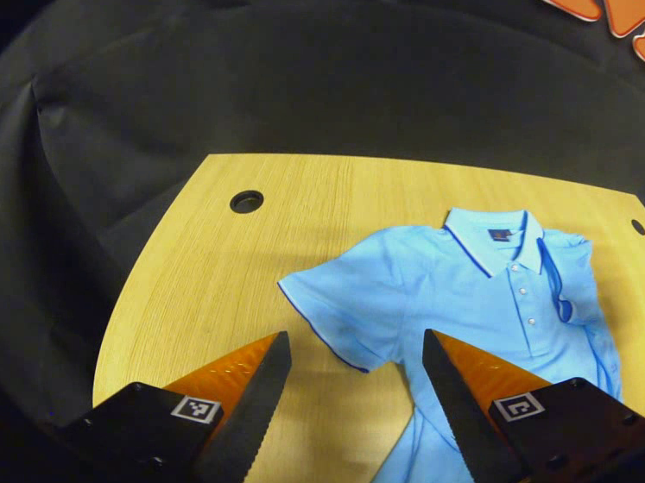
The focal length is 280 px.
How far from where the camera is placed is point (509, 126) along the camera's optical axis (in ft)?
1.133

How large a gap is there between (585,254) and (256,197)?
21.31 inches

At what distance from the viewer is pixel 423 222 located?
37.3 centimetres

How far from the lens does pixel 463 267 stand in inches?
12.02

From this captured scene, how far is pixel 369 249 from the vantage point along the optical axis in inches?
13.41

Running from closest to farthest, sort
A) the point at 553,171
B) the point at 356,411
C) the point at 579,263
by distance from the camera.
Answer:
1. the point at 356,411
2. the point at 579,263
3. the point at 553,171

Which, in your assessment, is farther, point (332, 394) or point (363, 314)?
point (363, 314)

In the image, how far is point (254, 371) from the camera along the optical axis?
109mm

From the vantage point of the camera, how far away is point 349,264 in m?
0.328

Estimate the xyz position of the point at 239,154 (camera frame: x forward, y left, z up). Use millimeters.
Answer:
(498, 165, 188)

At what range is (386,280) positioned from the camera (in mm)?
311

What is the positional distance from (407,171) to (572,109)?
340 millimetres

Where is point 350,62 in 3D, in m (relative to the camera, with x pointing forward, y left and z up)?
(0.299, -0.031, 0.274)

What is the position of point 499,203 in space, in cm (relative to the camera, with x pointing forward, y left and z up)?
(39.0, -29.5, 7.0)

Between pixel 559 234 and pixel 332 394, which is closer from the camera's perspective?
pixel 332 394

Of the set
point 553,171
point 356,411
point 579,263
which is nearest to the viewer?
point 356,411

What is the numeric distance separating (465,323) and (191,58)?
53.9 cm

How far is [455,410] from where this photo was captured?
0.085 meters

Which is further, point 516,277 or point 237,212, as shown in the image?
point 237,212

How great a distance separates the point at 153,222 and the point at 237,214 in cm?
19.4

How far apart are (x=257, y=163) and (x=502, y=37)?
46.4 cm

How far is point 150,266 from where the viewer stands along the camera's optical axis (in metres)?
0.340

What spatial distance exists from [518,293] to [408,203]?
219 mm
